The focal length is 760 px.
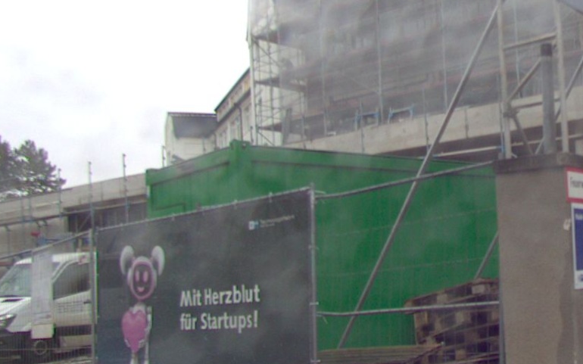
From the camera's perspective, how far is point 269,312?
20.3ft

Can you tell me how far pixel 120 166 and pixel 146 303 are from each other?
26.3m

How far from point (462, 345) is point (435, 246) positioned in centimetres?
267

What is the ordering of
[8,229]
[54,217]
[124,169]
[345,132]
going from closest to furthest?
[345,132]
[124,169]
[54,217]
[8,229]

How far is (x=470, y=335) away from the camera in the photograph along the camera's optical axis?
7.05 metres

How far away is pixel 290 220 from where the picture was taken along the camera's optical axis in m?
6.12

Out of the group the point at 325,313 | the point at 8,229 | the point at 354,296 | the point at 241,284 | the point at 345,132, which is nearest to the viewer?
the point at 325,313

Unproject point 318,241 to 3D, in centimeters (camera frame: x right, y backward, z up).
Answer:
(22, -587, -44)

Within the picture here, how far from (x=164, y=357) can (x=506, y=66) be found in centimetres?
403

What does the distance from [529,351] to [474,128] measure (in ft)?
56.0

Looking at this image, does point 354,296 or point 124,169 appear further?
point 124,169

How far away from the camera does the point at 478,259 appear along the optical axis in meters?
10.2

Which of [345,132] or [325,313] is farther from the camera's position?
[345,132]

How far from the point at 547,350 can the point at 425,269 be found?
9.58 ft

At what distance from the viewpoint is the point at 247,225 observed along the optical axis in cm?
641

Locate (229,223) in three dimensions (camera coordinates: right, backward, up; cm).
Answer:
(-51, -671, -35)

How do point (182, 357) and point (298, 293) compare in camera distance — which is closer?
point (298, 293)

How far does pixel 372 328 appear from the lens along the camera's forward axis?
909cm

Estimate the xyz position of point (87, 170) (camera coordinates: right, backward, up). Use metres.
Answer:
(-8.51, -35.20, 0.39)

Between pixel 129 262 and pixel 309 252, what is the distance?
276 centimetres

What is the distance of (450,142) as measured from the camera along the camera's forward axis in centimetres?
2282

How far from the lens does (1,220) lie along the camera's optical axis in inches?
1716

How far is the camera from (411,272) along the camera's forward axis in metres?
9.50
